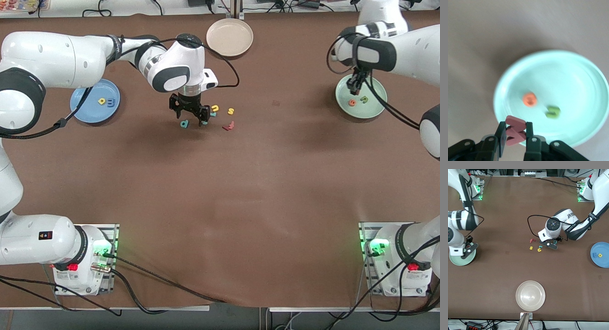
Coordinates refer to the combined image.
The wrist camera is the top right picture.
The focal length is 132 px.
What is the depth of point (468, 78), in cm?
24.1
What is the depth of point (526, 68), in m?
0.220
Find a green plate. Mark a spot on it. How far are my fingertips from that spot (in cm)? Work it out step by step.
Where the fingertips would meet: at (516, 129), depth ≈ 16.4 cm
Green plate: at (551, 98), depth ≈ 24.7 cm
Ahead = object depth - fingertip depth = 24.7 - 16.4 = 8.3 cm
Right of the fingertips ≈ 6.0 cm
Down from the fingertips ≈ -2.9 cm
Total distance = √(ahead² + right² + down²) = √(8.3² + 6.0² + (-2.9)²) = 10.6 cm
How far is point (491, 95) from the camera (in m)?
0.253
